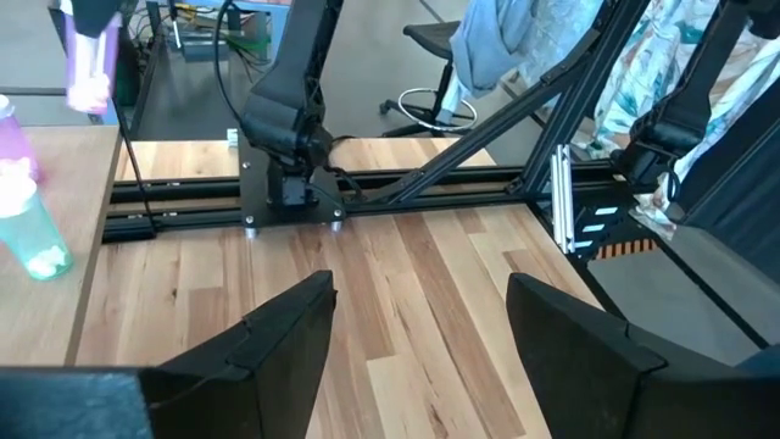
The bottle at (31, 237): left or right of the hand? Tell me briefly. Left!
Suppose you drive the end effector forward by 6 cm. Would you still come up short of the bottle at (31, 237)? yep
